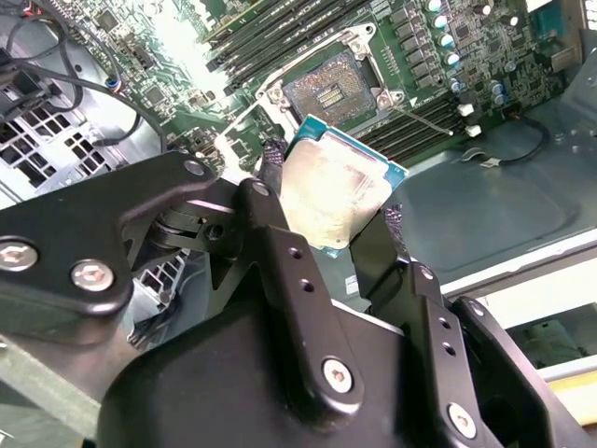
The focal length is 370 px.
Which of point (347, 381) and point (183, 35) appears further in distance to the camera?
point (183, 35)

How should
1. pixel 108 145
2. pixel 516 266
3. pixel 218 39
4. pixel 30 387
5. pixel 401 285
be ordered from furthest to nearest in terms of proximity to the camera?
pixel 108 145
pixel 218 39
pixel 516 266
pixel 401 285
pixel 30 387

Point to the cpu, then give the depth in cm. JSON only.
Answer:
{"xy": [340, 196], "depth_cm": 14.3}

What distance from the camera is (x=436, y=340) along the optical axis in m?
0.086

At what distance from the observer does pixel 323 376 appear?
0.199 ft

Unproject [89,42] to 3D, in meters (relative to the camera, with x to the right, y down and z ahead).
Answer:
(-0.157, -0.136, 0.276)

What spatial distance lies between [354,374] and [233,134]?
0.278 m

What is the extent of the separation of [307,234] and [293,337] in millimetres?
90

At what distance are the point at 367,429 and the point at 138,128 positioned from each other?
330 mm

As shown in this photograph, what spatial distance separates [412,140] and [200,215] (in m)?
0.254

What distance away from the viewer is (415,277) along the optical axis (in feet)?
0.378

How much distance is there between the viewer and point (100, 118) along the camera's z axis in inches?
12.79

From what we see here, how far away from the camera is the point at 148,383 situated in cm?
5.4

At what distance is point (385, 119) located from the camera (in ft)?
0.994

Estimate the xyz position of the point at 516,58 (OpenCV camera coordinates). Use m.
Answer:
(0.164, -0.122, 0.273)

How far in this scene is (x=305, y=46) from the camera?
0.891 ft

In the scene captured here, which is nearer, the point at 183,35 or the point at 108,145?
the point at 183,35

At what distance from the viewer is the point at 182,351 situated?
60 millimetres
